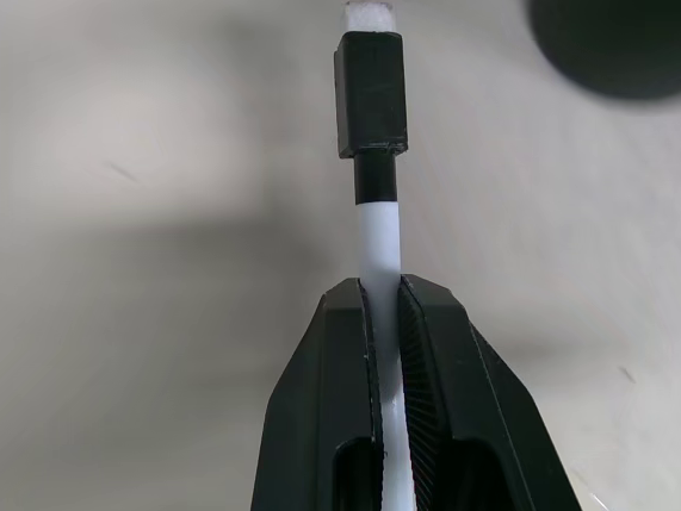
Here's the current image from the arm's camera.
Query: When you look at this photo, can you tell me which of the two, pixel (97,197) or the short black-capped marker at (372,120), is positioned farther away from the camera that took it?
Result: pixel (97,197)
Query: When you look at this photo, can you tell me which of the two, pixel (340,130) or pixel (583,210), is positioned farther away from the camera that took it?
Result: pixel (583,210)
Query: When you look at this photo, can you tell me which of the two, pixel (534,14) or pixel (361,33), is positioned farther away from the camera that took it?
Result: pixel (534,14)
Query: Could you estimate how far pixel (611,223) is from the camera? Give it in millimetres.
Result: 125
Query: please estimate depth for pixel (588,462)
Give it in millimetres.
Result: 115
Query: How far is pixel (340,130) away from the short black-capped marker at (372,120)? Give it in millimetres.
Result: 8
